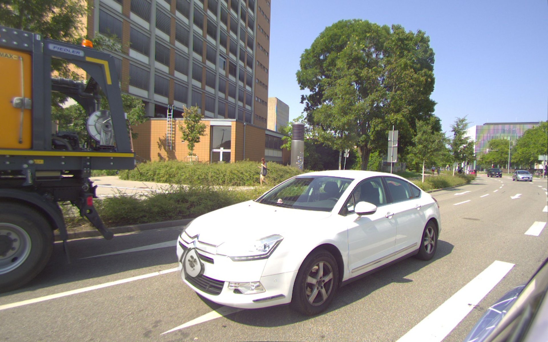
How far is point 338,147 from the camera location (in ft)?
42.9

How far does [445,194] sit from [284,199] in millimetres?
16744

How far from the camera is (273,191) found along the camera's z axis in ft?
14.6

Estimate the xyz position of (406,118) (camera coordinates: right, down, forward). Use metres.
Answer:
(14.76, -5.12, 30.61)

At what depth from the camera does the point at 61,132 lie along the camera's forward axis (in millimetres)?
5416

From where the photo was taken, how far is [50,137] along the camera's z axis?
17.2 feet

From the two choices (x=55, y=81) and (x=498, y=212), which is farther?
(x=498, y=212)

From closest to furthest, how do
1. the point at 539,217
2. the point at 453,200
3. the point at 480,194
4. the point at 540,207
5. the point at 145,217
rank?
the point at 145,217 → the point at 539,217 → the point at 540,207 → the point at 453,200 → the point at 480,194

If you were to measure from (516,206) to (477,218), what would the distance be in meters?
4.98

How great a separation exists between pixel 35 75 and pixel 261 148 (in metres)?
25.4

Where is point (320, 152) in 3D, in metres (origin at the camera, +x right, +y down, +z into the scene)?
(8.05, -2.26, 45.05)

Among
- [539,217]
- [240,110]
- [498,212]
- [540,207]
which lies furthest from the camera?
[240,110]

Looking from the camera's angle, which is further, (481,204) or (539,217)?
(481,204)

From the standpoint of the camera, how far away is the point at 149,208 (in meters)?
7.50

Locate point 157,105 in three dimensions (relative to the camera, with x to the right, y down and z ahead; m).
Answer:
(-13.14, -7.07, 33.12)

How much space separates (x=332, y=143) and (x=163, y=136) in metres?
19.0

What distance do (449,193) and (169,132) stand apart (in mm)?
23100

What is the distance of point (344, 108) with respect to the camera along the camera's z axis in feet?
43.0

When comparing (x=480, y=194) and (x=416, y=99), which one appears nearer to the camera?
(x=480, y=194)

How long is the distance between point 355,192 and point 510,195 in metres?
18.3

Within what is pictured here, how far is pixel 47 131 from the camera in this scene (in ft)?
17.4

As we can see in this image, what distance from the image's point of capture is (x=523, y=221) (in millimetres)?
8190

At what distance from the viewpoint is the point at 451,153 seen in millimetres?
29747
